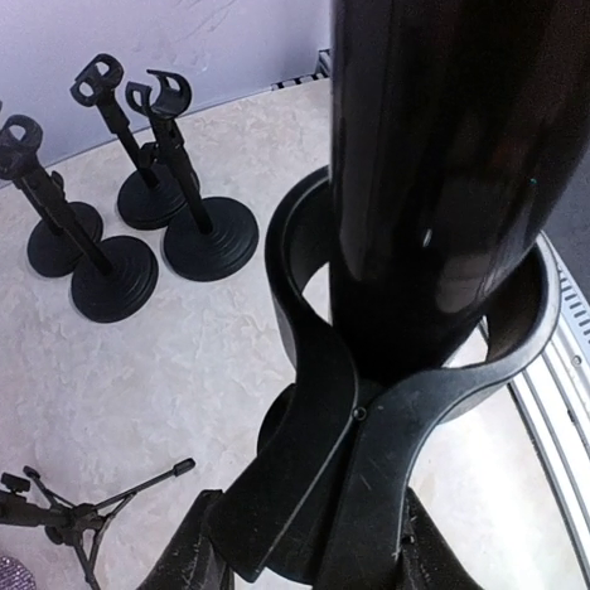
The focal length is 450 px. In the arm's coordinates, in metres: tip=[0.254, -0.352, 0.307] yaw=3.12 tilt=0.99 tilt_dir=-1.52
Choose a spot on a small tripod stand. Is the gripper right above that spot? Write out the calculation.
Small tripod stand: pixel (66, 521)
Going straight down, the gripper lands at: (304, 508)
Gap right in the image ≈ -0.218 m
Gap up in the image ≈ -0.015 m
Image right, in the arm's axes = (cos(yaw), sin(yaw)) = (cos(3.12), sin(3.12)) = (-1.000, 0.022)
Image up, in the arm's axes = (-sin(yaw), cos(yaw)) = (-0.022, -1.000)
Move = gap right × image right + gap up × image up = -0.218 × (-1.000, 0.022) + (-0.015) × (-0.022, -1.000) = (0.218, 0.010) m
Target = tip + move = (0.254, -0.352) + (0.218, 0.010) = (0.472, -0.342) m
Distance to move = √(0.218² + 0.010²) = 0.218 m
Lined up (within 0.02 m)? 0.218 ≥ 0.02, so no
